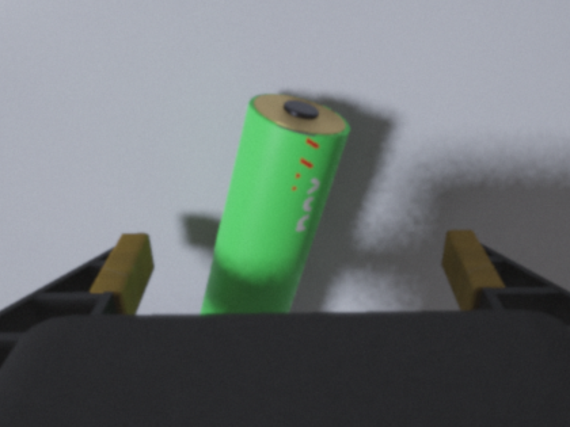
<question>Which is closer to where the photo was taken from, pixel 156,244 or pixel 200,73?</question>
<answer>pixel 200,73</answer>
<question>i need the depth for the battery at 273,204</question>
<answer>0.099m</answer>
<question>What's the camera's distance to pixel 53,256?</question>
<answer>0.134m</answer>
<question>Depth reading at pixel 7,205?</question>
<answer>0.126m</answer>
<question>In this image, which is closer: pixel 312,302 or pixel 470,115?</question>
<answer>pixel 470,115</answer>
